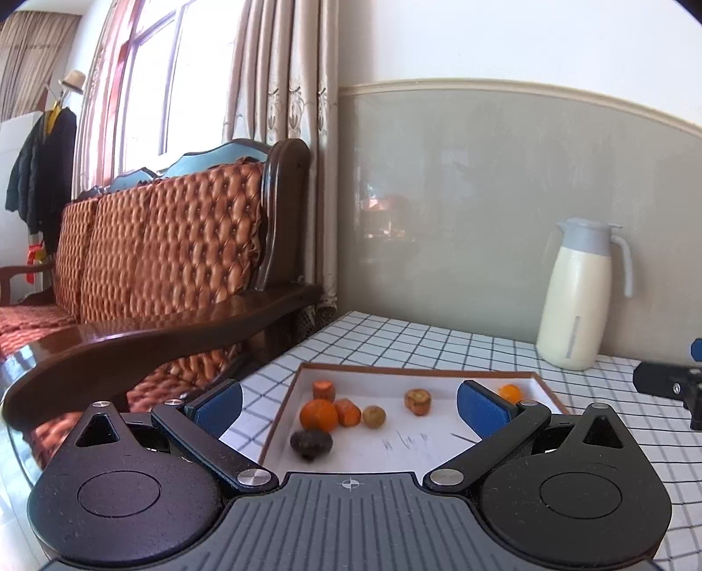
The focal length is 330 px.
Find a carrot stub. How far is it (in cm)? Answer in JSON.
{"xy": [417, 401], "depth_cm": 39.3}
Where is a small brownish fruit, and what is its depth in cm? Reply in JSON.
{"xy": [374, 416], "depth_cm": 36.7}
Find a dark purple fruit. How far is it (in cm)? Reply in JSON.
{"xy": [310, 444], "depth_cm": 30.5}
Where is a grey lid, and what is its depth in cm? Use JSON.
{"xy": [586, 237], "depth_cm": 45.8}
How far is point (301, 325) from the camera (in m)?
0.796
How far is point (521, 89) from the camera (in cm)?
53.5
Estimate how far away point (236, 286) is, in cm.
66.7
